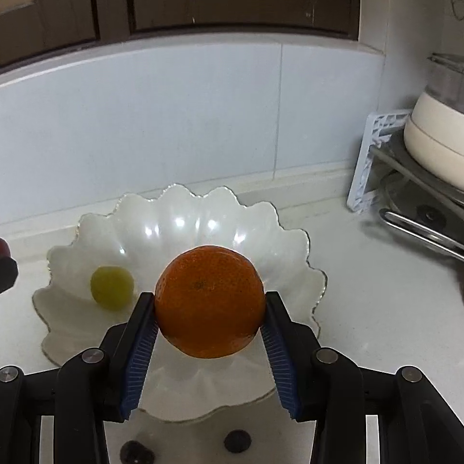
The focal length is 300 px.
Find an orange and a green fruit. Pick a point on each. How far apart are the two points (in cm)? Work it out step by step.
Orange: pixel (208, 300), depth: about 10.3 cm
Green fruit: pixel (112, 284), depth: about 29.3 cm
Offset in the image plane: about 10.8 cm
Depth offset = 29.3 - 10.3 = 19.0 cm
Straight-line distance = sqrt(offset in the image plane^2 + depth offset^2) = sqrt(10.8^2 + 19.0^2) = 21.9 cm
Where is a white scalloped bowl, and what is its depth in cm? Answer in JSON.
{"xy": [141, 237], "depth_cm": 37.4}
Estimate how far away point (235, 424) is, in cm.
21.9
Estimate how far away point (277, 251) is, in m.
0.325
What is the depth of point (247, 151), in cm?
39.9
